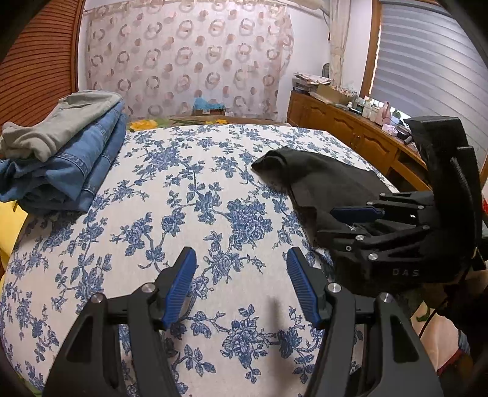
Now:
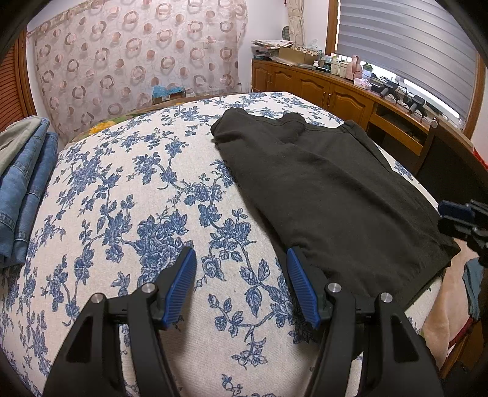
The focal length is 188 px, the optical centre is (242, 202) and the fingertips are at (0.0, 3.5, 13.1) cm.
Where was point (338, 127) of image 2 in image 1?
[364, 168]
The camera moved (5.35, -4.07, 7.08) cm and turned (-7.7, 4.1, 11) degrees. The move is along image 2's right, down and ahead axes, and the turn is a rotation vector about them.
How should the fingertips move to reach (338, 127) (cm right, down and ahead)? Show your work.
Same point in image 1: (364, 168)
Lens distortion: too large to triangulate
Estimated depth ≈ 26.1 cm
Right of the camera ≈ 15.6 cm
Down from the camera ≈ -12.3 cm
Offset = (right, down, depth) − fingertips = (15.6, -12.3, 26.1) − (0.0, 3.5, 13.1) = (15.6, -15.8, 13.0) cm
Would closing now pinch that exact spot? no
